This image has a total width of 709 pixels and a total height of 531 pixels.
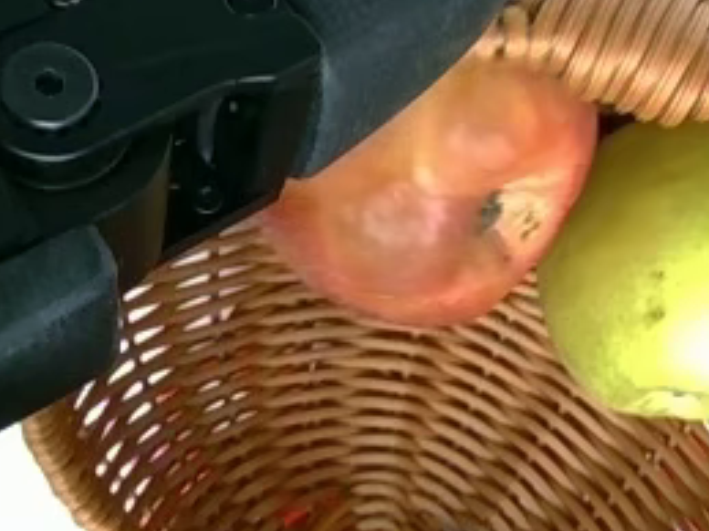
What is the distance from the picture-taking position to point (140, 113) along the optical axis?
81mm

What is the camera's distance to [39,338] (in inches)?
3.05

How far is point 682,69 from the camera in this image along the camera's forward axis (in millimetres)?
169

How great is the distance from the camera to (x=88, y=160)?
7.9cm

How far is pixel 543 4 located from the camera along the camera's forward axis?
0.553ft

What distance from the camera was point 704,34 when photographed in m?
0.170

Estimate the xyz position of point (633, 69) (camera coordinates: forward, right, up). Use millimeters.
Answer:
(170, 42, 29)

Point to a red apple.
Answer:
(428,209)

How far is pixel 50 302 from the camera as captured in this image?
3.03 inches

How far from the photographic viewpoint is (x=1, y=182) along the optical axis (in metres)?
0.075

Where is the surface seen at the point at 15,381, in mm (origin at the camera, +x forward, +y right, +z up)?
(79, -25, -9)
